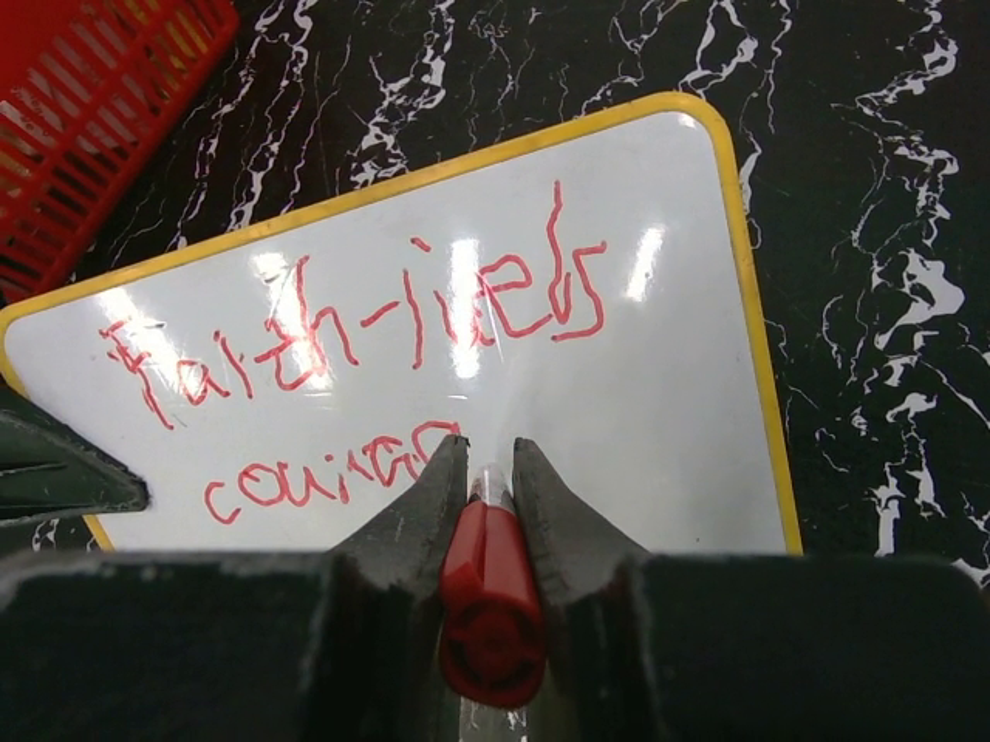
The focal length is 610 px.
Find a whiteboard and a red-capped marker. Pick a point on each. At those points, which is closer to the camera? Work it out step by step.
Whiteboard: at (548, 286), depth ~ 22.2 cm
Red-capped marker: at (492, 645), depth ~ 7.2 cm
Compare the depths: 7.2 < 22.2
Closer to the camera: red-capped marker
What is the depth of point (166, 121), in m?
0.511
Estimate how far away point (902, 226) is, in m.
0.316
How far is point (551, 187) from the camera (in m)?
0.212
